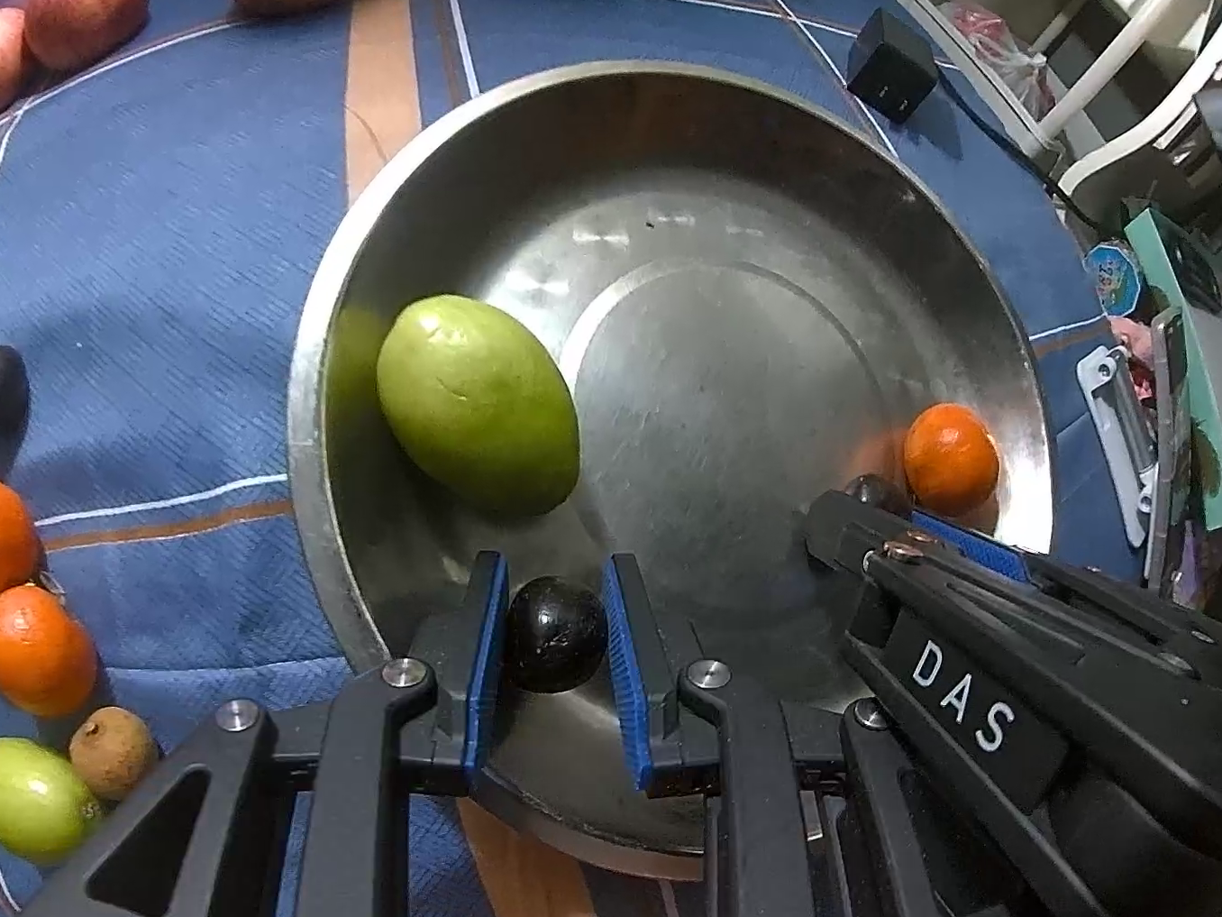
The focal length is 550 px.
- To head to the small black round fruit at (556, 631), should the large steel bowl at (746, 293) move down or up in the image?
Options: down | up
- down
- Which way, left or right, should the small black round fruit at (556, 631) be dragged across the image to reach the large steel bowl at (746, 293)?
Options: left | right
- right
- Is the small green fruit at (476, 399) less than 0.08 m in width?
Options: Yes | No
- Yes
